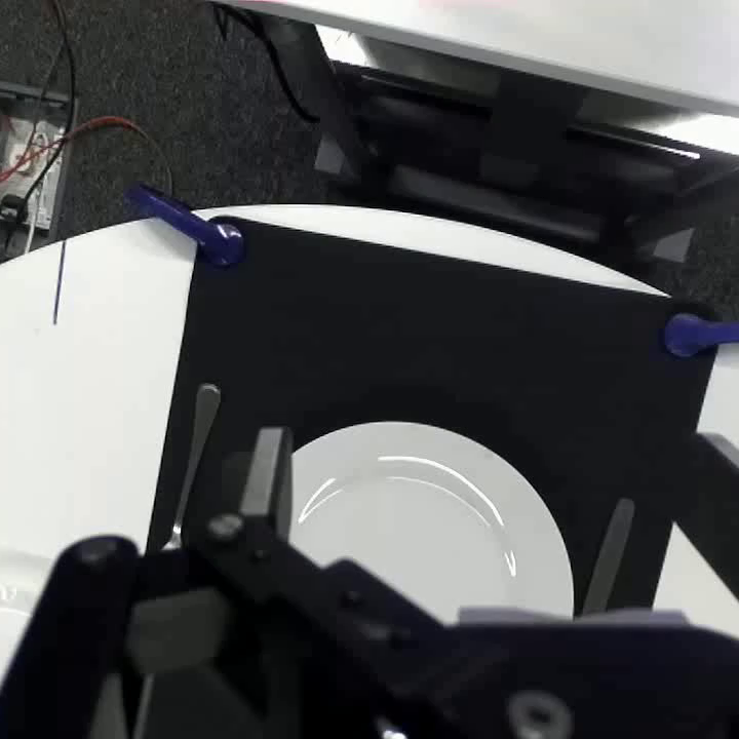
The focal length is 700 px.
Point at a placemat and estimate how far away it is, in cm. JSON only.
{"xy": [350, 332], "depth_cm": 51.4}
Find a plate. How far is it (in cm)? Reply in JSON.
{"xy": [415, 504], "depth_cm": 50.6}
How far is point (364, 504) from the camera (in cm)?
51.1
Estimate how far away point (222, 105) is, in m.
1.280
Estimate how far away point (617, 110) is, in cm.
87.9
